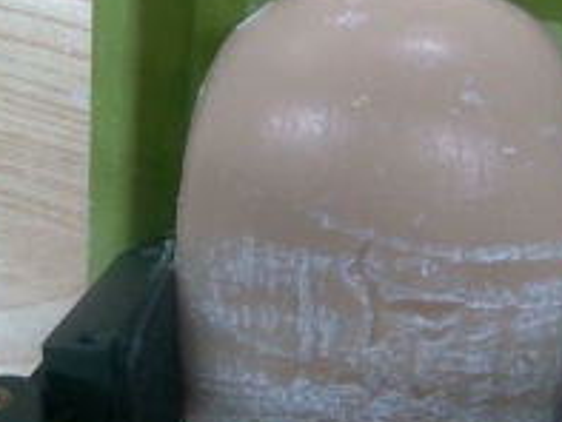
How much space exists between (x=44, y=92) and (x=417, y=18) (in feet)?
0.274

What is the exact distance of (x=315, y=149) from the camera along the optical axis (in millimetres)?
67

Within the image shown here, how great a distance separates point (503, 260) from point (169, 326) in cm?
4.2

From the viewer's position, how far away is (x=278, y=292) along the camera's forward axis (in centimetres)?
7.0

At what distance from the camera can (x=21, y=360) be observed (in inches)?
5.45

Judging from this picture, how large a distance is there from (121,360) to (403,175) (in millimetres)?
36

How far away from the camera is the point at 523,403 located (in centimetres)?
7.2

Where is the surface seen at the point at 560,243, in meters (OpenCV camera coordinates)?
(0.033, 0.004, 0.070)

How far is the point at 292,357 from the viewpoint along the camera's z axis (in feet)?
0.233

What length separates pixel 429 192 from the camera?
66 mm

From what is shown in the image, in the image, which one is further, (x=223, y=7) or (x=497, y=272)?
(x=223, y=7)

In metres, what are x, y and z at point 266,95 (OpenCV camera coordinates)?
(-0.001, -0.013, 0.071)

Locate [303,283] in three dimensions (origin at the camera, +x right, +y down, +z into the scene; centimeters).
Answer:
(0.3, 0.8, 6.9)

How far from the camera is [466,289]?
0.068 metres

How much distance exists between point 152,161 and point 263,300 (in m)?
0.025

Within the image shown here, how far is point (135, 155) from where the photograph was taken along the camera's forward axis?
8.0 cm

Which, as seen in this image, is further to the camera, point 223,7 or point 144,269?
point 223,7

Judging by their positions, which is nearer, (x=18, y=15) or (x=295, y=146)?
(x=295, y=146)

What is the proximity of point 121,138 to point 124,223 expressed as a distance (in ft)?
0.047

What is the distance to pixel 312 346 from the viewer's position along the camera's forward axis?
0.070 m
